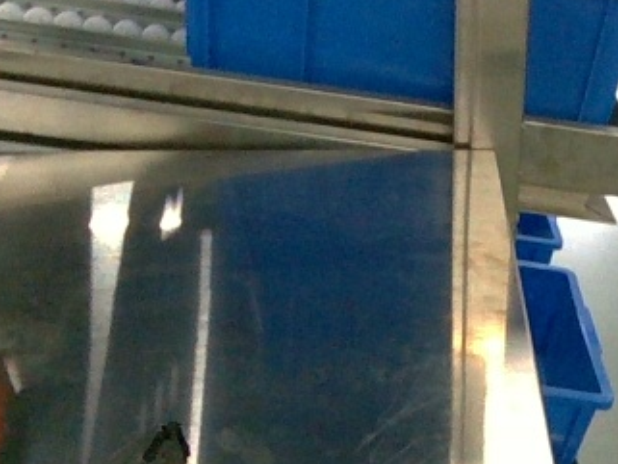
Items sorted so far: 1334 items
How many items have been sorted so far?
So far, 1334 items have been sorted.
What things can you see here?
Metal table, metal frame, blue bins, white rollers or balls
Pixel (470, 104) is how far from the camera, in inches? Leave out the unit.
28.1
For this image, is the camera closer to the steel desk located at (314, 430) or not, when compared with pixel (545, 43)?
Yep.
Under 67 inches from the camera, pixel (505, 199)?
Yep.
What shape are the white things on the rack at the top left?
Round
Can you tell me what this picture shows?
A shiny metal work surface with a metal frame behind it, blue plastic bins around it and a rack with rows of white rounded pieces at the top left.
